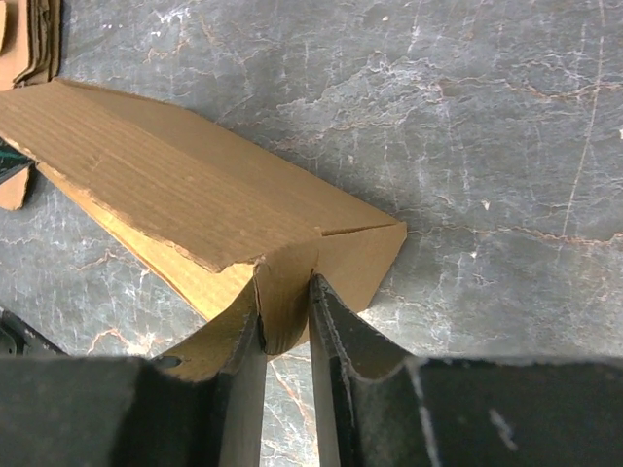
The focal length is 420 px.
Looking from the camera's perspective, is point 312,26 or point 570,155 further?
point 312,26

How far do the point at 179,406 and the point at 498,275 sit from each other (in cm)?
18.2

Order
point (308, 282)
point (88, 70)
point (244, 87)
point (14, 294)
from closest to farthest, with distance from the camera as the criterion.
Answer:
point (308, 282) < point (244, 87) < point (88, 70) < point (14, 294)

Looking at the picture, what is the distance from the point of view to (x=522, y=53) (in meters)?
0.190

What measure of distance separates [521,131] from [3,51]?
44.3 cm

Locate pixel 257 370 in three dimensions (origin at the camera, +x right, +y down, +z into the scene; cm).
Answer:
(-1.4, 3.5, 10.8)

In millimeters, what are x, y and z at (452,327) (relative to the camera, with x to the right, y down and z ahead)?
(68, 46, 208)

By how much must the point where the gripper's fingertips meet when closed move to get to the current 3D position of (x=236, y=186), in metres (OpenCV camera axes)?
(-0.021, -0.036, 0.013)

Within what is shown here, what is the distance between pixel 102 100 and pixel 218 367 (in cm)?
19.1

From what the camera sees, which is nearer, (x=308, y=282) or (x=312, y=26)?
(x=308, y=282)

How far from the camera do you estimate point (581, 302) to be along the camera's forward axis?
0.182m

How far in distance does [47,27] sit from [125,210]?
0.321 m

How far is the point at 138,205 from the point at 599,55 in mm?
190

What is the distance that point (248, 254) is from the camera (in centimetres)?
12.3

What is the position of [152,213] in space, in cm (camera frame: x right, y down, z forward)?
(-5.2, -0.7, 13.6)

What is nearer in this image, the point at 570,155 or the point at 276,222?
the point at 276,222

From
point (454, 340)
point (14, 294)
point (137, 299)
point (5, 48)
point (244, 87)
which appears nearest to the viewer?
point (454, 340)

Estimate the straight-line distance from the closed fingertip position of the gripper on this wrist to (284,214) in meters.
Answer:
0.024

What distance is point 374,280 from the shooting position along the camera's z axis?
20.8 centimetres

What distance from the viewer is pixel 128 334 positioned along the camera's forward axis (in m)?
0.331

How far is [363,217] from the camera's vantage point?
18.7cm

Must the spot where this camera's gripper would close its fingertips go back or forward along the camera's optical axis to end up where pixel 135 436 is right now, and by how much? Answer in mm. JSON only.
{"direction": "back", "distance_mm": 114}

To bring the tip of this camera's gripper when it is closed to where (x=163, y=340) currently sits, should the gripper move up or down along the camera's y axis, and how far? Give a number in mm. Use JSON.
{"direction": "down", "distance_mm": 63}

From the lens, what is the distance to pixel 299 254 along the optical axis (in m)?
0.132

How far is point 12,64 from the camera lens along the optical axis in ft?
1.229

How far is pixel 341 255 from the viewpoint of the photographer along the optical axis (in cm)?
15.8

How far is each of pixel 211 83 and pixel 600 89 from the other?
0.216m
